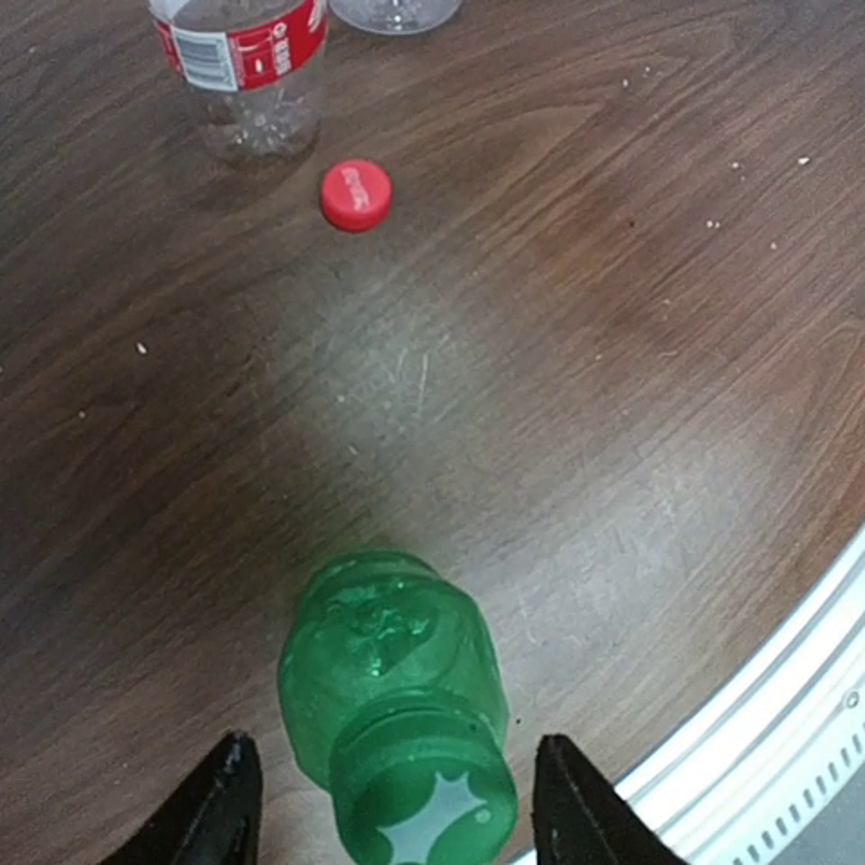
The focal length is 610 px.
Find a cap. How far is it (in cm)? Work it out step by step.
Pixel: (357, 188)
Edge pixels: (321, 195), (390, 195)
Apparent size = 390 - 321 = 69 px
True size ≈ 2.9 cm
Distance = focal length × true size / apparent size = 610 × 2.9 / 69 = 25.6 cm
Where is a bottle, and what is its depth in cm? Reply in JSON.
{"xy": [393, 703], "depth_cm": 9.6}
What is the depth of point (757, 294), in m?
0.268
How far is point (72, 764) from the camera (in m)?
0.225
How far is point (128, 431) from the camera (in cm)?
23.8
